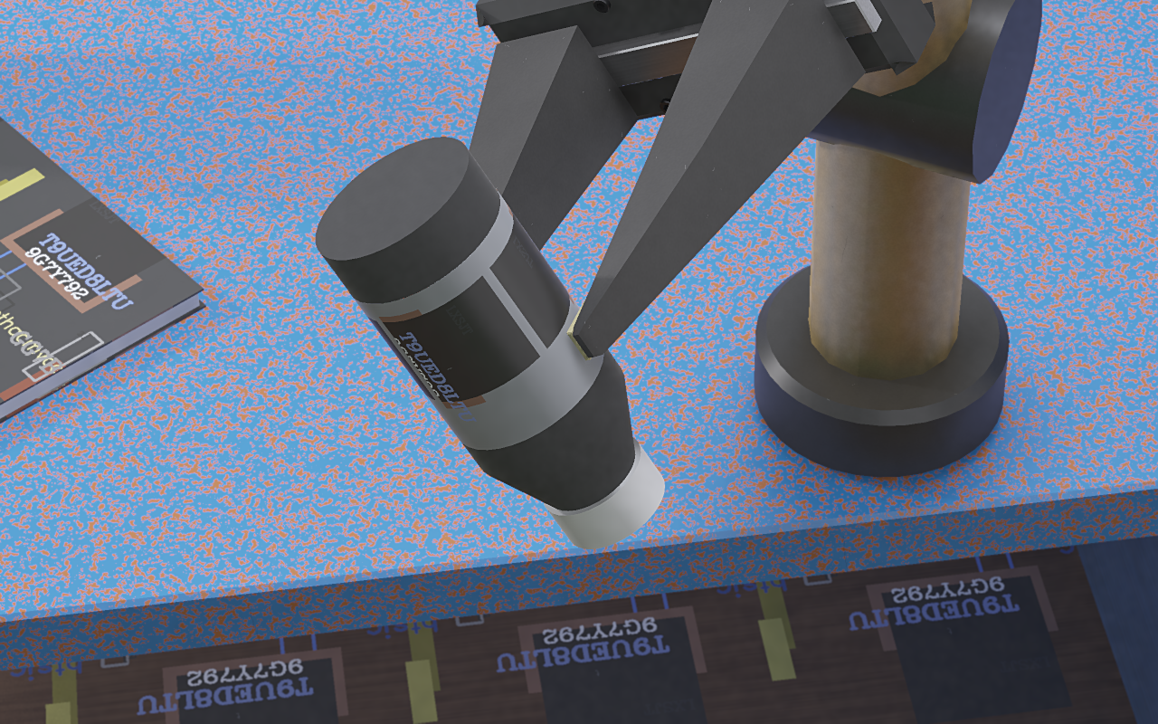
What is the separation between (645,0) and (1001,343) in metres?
0.35

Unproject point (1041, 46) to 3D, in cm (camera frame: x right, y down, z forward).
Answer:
(19.9, -13.6, 138.4)

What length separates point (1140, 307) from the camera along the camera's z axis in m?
1.26

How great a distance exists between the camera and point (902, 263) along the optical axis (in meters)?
1.15

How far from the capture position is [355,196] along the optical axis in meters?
0.81

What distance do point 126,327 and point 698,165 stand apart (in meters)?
0.47

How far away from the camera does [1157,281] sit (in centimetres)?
127.6

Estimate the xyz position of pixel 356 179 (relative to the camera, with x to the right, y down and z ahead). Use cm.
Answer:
(-5.6, -4.6, 81.8)

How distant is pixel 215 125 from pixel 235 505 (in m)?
0.22

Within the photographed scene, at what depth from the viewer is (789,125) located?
857 mm

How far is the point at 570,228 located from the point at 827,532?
0.626ft

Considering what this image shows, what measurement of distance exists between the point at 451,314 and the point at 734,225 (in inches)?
20.51

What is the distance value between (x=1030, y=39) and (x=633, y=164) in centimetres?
25.4

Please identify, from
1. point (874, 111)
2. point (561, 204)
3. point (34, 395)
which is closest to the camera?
point (561, 204)

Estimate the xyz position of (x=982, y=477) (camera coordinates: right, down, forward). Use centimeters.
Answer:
(15.1, 4.3, 120.0)

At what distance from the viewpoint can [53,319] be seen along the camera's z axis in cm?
125.7

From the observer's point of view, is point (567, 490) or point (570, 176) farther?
point (570, 176)

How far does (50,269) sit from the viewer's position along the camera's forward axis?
127.8cm

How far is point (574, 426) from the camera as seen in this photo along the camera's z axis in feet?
2.68

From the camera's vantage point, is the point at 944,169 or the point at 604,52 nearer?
the point at 604,52

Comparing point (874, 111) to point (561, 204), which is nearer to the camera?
point (561, 204)

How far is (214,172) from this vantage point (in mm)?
1334

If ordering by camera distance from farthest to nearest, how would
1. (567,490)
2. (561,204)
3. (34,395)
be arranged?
(34,395)
(561,204)
(567,490)
